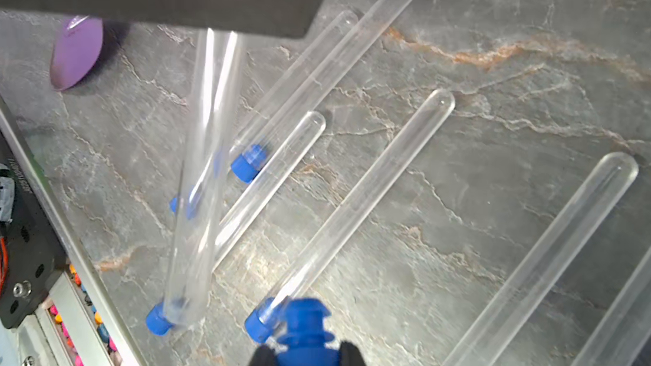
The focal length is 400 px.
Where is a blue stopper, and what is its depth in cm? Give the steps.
Pixel: (305, 365)
Edges: (280, 352), (338, 351)
Size in the image = sqrt((338 - 280)^2 + (352 - 351)^2) = 58 px
True size ≈ 1.3 cm
Depth = focal length * true size / size in the image = 400 * 1.3 / 58 = 9.0 cm
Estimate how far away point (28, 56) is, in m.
0.374
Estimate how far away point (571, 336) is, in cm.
16.9
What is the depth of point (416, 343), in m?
0.193
